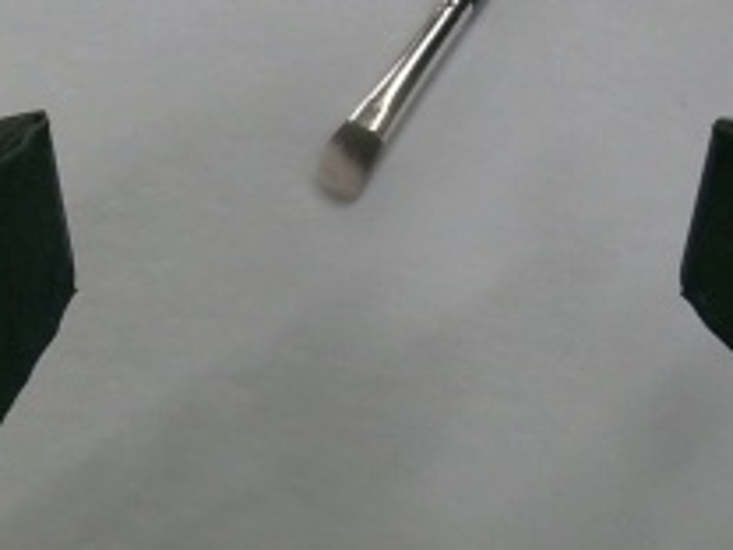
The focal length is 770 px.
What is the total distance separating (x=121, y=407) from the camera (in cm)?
13.1

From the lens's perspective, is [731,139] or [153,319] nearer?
[731,139]

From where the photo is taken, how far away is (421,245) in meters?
0.144

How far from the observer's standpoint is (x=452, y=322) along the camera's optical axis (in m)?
0.138

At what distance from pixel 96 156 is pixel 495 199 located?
81 millimetres

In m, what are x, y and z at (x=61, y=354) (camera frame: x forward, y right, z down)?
(0.135, -0.054, 0.014)

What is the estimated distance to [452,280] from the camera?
0.463 ft

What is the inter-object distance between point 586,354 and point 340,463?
4.6cm

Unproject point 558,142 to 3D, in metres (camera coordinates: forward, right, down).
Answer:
(0.154, 0.038, -0.027)

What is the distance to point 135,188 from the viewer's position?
0.150 metres

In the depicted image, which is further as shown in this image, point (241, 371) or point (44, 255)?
point (241, 371)

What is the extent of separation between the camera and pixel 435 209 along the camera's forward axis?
0.148 metres

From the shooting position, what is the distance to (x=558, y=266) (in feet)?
0.467

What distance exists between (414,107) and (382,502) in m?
0.079

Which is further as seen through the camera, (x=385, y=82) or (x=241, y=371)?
(x=385, y=82)

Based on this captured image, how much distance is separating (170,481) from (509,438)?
5.6cm

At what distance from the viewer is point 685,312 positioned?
0.138 metres

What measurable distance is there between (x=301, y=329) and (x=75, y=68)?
8.1 cm

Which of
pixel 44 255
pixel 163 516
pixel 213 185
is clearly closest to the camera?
pixel 44 255

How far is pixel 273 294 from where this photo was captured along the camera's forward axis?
14.0 centimetres

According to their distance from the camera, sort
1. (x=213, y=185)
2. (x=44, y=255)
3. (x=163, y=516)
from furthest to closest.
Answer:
(x=213, y=185) > (x=163, y=516) > (x=44, y=255)

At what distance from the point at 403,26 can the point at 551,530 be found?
0.352 ft

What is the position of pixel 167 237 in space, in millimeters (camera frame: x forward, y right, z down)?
(145, -38, -7)
